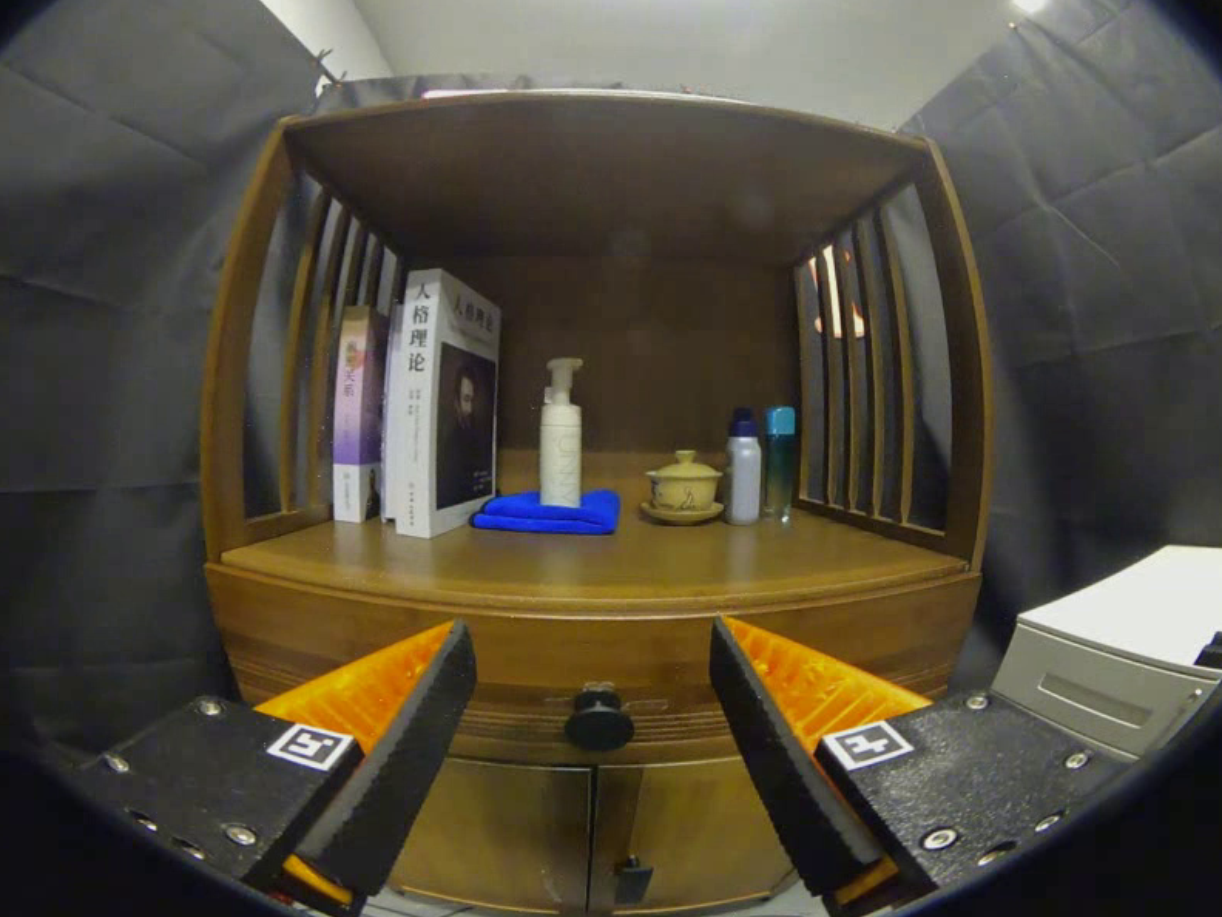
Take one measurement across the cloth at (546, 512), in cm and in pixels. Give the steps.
Real span ≈ 13.6 cm
Edge pixels: (477, 512), (617, 512)
Span in pixels = 617 − 477 = 140 px
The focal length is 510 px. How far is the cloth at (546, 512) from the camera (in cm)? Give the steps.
Distance = focal length × real span ÷ span in pixels = 510 × 13.6 ÷ 140 = 49.5 cm
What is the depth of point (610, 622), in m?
0.263
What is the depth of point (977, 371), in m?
0.279
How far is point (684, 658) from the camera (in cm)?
26.1
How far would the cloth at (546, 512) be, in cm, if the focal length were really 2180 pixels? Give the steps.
Distance = focal length × real span ÷ span in pixels = 2180 × 13.6 ÷ 140 = 211.8 cm
